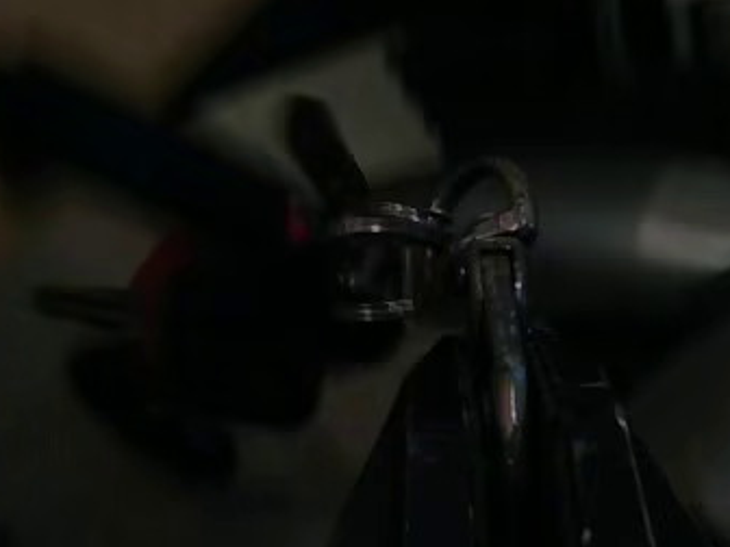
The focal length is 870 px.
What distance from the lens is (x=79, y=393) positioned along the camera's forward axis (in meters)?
0.839

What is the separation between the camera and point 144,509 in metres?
0.850

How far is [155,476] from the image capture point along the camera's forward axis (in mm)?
861

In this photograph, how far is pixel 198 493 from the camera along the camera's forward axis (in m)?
0.875
